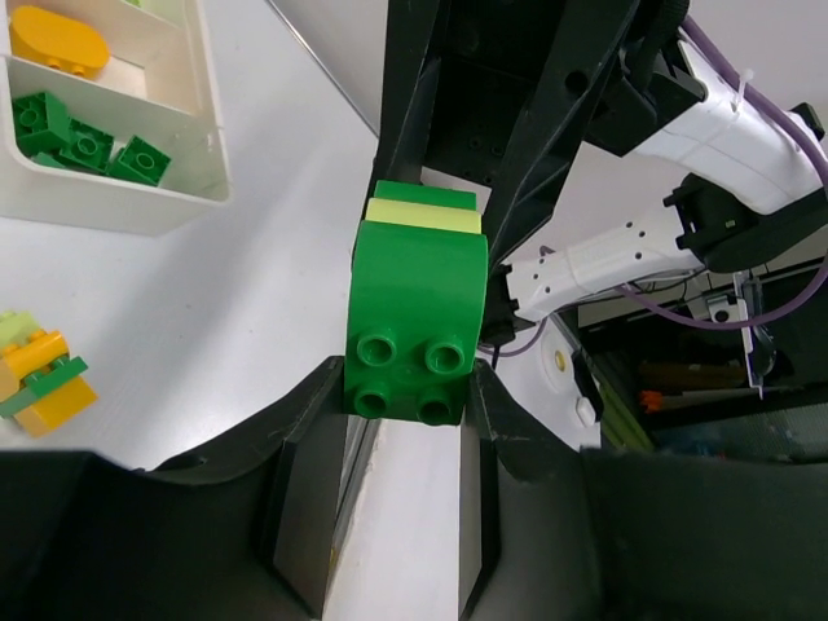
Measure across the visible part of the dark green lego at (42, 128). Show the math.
Actual size ≈ 3.7 cm
Edge pixels: (35, 95), (48, 150)
Apparent size = √((48 − 35)² + (150 − 95)²) = 57 px
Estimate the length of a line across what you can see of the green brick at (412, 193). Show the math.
Actual size ≈ 2.9 cm
Edge pixels: (375, 188), (475, 202)
Apparent size = √((475 − 375)² + (202 − 188)²) = 101 px
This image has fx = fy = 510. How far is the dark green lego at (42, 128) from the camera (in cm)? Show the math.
Depth = focal length × actual size / apparent size = 510 × 3.7 / 57 = 33.1 cm
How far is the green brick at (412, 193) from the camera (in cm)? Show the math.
Depth = focal length × actual size / apparent size = 510 × 2.9 / 101 = 14.6 cm
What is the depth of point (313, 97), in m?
0.662
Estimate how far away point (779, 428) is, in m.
3.855
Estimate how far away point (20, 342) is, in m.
0.289
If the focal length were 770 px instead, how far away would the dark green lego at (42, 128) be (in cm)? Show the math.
Depth = focal length × actual size / apparent size = 770 × 3.7 / 57 = 50.0 cm
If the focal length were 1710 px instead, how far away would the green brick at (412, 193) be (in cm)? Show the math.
Depth = focal length × actual size / apparent size = 1710 × 2.9 / 101 = 49.1 cm
